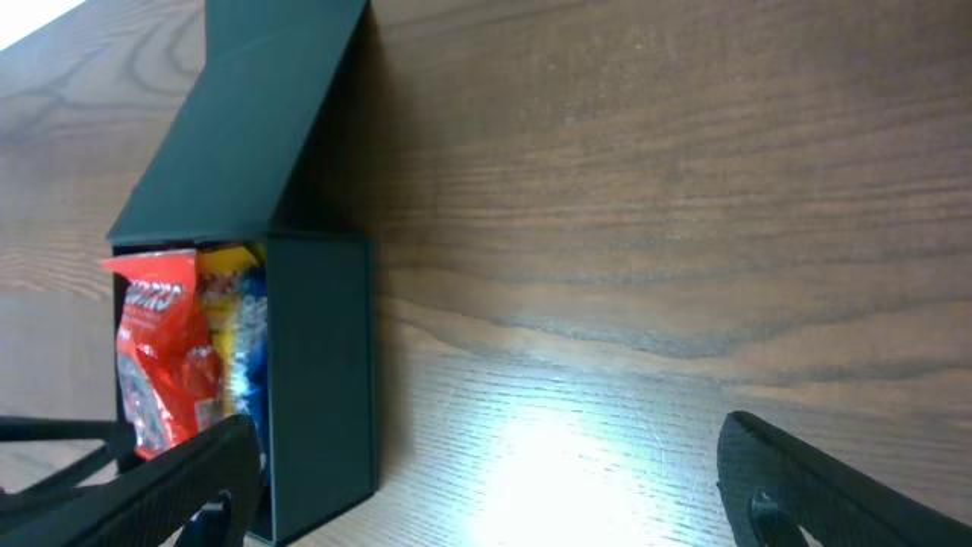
Where does the yellow packet located at (x=224, y=265) sit laterally compared with the fingertips, in cm? No need to be exact. -> Left 18 cm
53 cm forward along the gripper axis — would that still leave it short of the yellow packet located at (x=224, y=265)? -> No
